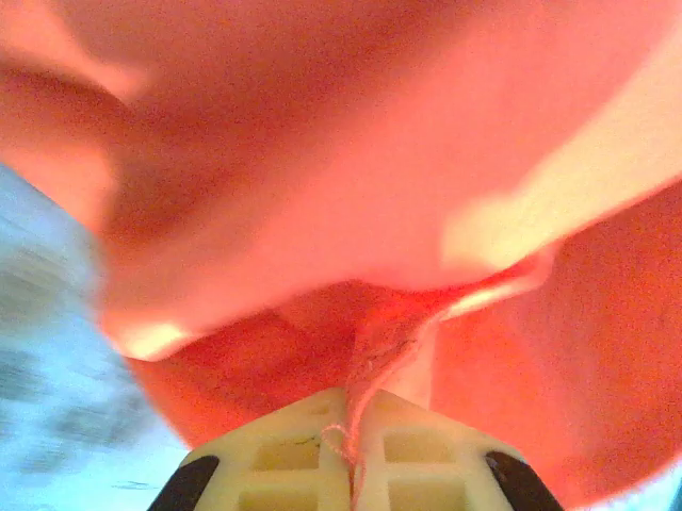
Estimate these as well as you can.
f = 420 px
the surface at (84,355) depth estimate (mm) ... 172
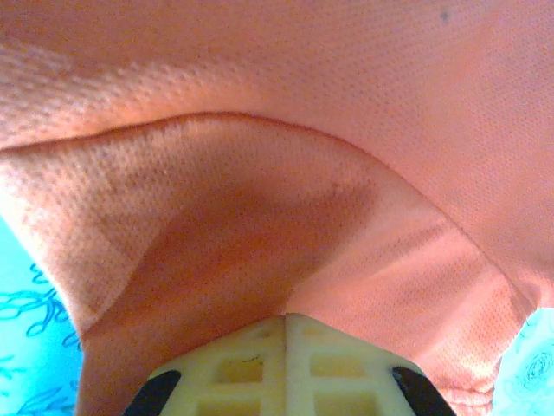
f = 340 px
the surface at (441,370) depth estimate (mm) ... 128
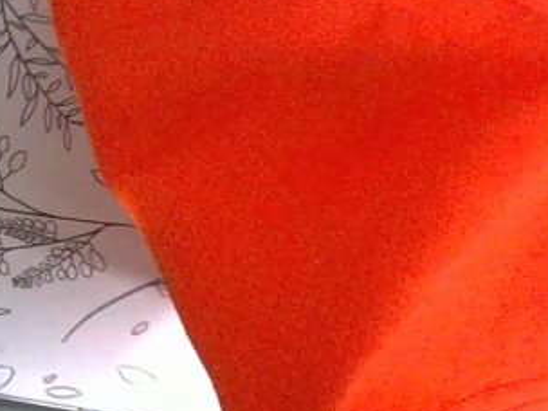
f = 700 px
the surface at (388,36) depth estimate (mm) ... 145
